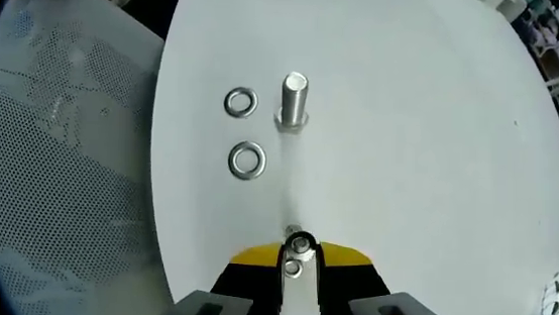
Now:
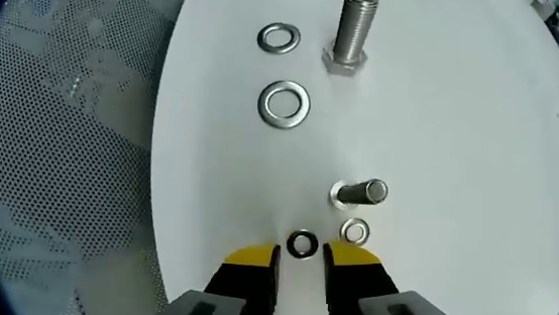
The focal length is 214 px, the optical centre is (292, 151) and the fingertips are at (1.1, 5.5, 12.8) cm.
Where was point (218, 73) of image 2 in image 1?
[196, 136]
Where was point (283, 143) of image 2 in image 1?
[249, 191]
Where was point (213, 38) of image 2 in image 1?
[189, 103]
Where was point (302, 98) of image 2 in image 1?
[260, 155]
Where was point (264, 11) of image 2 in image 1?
[228, 75]
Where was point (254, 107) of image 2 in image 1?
[226, 164]
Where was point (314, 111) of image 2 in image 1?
[270, 165]
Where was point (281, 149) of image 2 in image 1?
[247, 196]
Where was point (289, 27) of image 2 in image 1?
[248, 91]
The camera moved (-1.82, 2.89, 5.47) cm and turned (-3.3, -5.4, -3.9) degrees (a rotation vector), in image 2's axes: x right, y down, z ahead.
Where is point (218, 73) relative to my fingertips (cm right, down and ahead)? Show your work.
In image 1: (196, 136)
Lens distortion: too large to triangulate
Estimated depth ≈ 15.7 cm
Right of the camera ≈ -6.0 cm
Down from the camera ≈ -6.3 cm
From the fingertips = (right, down, depth) - fingertips = (-6.0, -6.3, 15.7) - (1.1, 5.5, 12.8) = (-7.1, -11.8, 2.9) cm
Would the fingertips close on that exact spot? no
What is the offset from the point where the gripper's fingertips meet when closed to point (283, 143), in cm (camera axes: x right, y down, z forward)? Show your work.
In image 1: (249, 191)
Lens distortion: small
With the camera's turn undone = (249, 191) rotated by (3.3, 5.4, 3.9) degrees = (268, 176)
Disparity in y = 176 - 143 = 33 px
Pixels from centre = 176 - 151 = 25 px
Depth = (focal length × move down - pixels from centre × move ahead) / disparity = (214 × 2.89 - 25 × 5.47) / 33 = (618.46 - 136.75) / 33 = 481.71 / 33 = 14.6 cm
Right of the camera = (x - centre x) × depth / focal length = (283 - 292) × 14.6 / 214 = -0.6 cm
Down from the camera = (y - centre y) × depth / focal length = (143 - 151) × 14.6 / 214 = -0.5 cm
From the fingertips = (right, down, depth) - fingertips = (-0.6, -0.5, 14.6) - (1.1, 5.5, 12.8) = (-1.7, -6.0, 1.8) cm
Would the fingertips close on that exact spot? no
